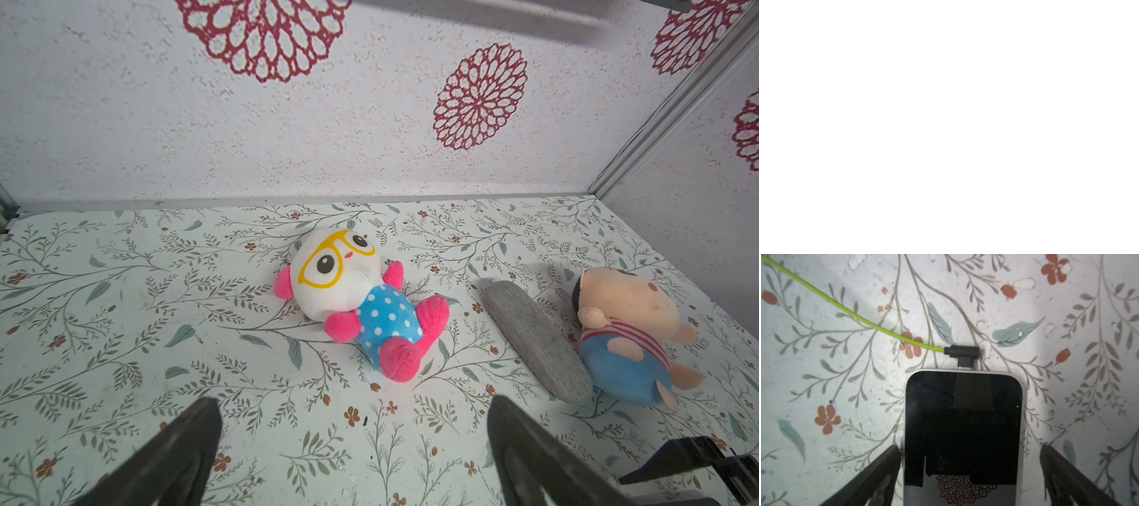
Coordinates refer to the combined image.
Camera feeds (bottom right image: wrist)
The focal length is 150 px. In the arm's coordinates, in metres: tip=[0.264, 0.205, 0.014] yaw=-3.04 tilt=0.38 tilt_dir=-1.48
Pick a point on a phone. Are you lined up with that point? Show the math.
Phone: pixel (963, 436)
Spot straight below the gripper: (972, 454)
Offset right in the picture ≈ -0.006 m
Offset up in the picture ≈ 0.012 m
Picture right, in the arm's axes = (cos(yaw), sin(yaw)) = (cos(-3.04), sin(-3.04)) = (-0.995, -0.101)
Picture up, in the arm's axes = (-sin(yaw), cos(yaw)) = (0.101, -0.995)
Move = offset right × picture right + offset up × picture up = -0.006 × (-0.995, -0.101) + 0.012 × (0.101, -0.995) = (0.007, -0.011) m
Goal = tip + move = (0.264, 0.205) + (0.007, -0.011) = (0.271, 0.194) m
Distance to move = √(0.007² + (-0.011)²) = 0.013 m
Lined up (within 0.02 m)? 0.013 < 0.02, so yes
